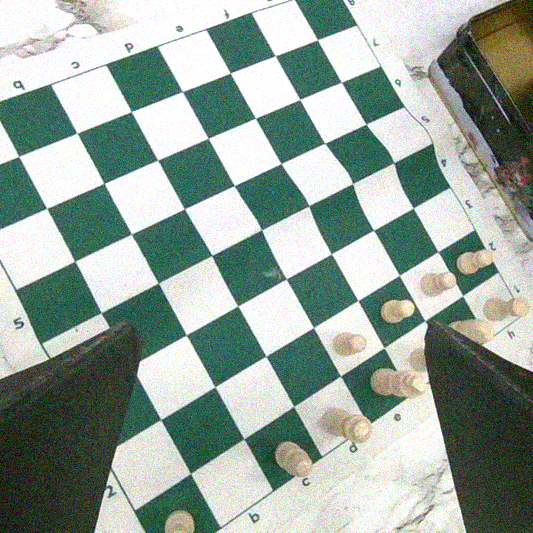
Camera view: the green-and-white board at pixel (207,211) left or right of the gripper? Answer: To center on the green-and-white board at pixel (207,211), the arm must translate left.
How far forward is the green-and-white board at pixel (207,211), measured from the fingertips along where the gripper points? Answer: Counting only the direction the gripper points, the green-and-white board at pixel (207,211) is ahead of the jaw tips by 0.153 m.
